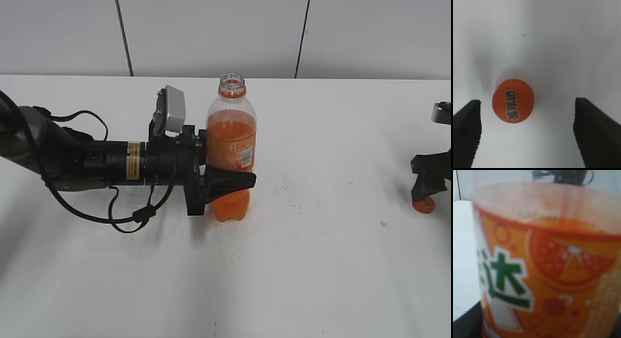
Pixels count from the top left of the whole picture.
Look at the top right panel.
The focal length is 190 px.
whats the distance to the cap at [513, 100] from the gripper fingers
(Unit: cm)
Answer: 1.3 cm
